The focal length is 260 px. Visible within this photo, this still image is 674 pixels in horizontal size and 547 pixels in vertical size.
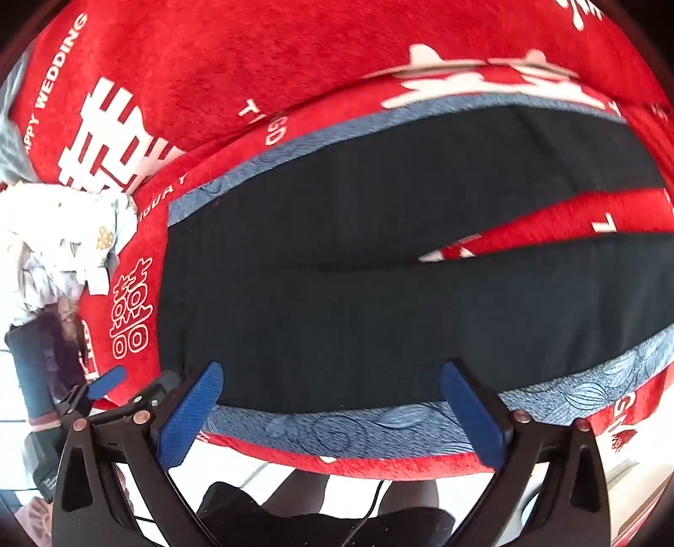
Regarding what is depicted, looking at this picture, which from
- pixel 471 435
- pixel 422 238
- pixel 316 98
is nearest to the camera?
pixel 471 435

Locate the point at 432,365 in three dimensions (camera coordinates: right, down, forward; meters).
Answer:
(0.077, 0.067, 0.190)

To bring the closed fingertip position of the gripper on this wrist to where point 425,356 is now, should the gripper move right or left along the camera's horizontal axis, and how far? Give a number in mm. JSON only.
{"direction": "right", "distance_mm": 70}

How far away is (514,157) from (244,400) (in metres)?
0.366

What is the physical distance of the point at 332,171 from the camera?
0.860 feet

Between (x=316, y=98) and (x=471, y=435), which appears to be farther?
(x=316, y=98)

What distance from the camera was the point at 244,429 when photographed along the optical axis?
0.738ft

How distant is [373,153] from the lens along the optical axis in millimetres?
250

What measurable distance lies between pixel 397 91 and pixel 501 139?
149 millimetres

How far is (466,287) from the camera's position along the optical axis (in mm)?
188

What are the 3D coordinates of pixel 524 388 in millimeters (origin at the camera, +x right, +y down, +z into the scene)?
(150, 85, 153)

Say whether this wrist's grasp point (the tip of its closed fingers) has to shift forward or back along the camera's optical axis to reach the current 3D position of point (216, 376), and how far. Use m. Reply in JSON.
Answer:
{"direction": "back", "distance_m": 0.025}

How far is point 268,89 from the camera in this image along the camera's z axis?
0.917ft

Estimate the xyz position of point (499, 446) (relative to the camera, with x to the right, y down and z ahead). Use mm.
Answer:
(50, 51, 55)

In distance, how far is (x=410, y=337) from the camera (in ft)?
0.662

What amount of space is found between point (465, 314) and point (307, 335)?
0.137 meters

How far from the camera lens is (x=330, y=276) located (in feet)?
0.773

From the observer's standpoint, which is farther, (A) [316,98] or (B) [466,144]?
(A) [316,98]

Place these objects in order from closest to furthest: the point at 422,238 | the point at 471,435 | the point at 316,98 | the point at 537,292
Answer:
the point at 471,435 → the point at 537,292 → the point at 422,238 → the point at 316,98

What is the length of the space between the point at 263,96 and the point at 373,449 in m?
0.447

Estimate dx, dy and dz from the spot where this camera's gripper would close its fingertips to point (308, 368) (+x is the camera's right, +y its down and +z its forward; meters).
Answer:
(-0.026, 0.039, 0.089)

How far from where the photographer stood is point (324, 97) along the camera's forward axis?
299 millimetres

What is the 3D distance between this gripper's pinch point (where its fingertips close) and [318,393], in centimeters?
10.1

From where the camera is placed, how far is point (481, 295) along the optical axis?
0.594 feet

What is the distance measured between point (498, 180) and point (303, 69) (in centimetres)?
27.7

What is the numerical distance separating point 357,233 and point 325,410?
0.163 metres
